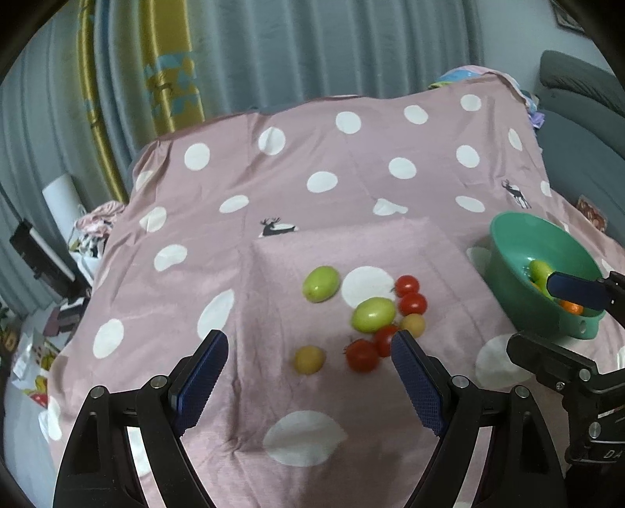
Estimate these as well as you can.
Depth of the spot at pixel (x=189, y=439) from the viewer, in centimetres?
15.0 centimetres.
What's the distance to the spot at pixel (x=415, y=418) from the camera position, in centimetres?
16.5 centimetres.
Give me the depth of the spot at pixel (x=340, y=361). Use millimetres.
223 millimetres.
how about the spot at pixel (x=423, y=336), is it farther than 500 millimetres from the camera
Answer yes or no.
No.
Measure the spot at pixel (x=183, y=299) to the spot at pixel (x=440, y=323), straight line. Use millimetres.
328 millimetres.
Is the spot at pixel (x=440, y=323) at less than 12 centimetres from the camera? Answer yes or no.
No.
